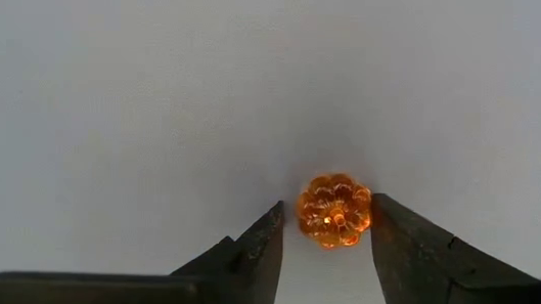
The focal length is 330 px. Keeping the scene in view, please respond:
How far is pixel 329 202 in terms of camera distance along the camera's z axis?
9.9cm

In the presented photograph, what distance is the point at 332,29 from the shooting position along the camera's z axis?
9.6cm

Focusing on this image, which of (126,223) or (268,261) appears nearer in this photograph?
(268,261)

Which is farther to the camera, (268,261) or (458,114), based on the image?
(458,114)

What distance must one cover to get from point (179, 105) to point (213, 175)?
2.3 cm

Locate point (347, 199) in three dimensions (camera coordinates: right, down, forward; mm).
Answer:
(23, 14, 99)

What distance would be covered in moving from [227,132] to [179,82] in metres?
0.020

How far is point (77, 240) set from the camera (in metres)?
0.105

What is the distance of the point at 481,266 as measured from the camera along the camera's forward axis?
59 mm

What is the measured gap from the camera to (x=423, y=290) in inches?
2.60

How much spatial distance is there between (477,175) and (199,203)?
91mm

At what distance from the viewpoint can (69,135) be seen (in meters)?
0.099

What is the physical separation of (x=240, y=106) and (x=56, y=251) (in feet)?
0.240

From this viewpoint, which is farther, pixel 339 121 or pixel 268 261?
pixel 339 121

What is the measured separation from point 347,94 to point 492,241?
73mm

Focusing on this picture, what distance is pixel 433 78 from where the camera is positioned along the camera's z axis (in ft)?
0.327

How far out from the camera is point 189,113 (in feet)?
0.326

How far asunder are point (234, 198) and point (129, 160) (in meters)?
0.033

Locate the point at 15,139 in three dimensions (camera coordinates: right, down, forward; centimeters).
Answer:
(-7.4, -0.4, 9.9)

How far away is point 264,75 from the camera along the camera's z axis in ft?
0.322

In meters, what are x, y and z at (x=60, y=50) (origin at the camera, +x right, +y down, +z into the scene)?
(-0.059, -0.029, 0.096)
